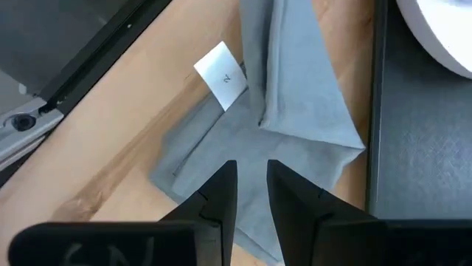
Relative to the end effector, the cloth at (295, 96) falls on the right.
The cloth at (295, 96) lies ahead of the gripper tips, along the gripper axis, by 9.1 cm.
